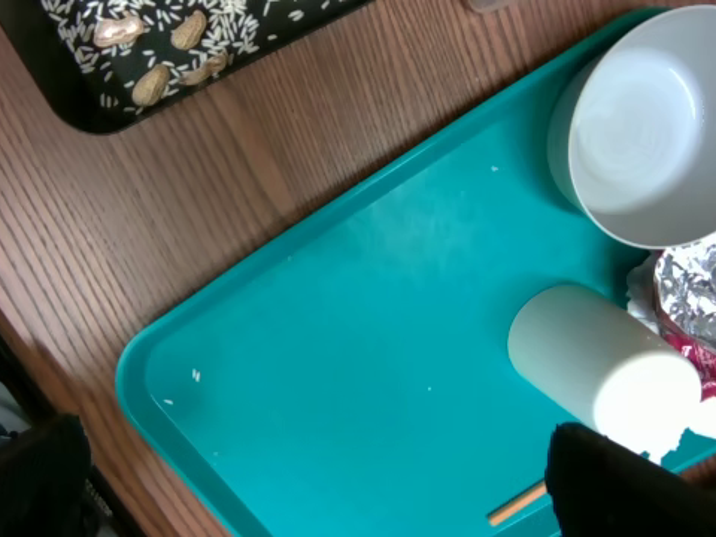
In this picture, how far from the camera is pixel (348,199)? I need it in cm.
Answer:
28.7 cm
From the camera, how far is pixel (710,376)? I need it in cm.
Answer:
29.7 cm
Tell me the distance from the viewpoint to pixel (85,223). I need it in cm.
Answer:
27.7 cm
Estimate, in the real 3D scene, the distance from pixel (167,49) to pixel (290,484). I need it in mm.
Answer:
292 mm
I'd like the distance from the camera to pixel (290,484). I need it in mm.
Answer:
343 mm
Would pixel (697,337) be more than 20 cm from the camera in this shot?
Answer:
Yes
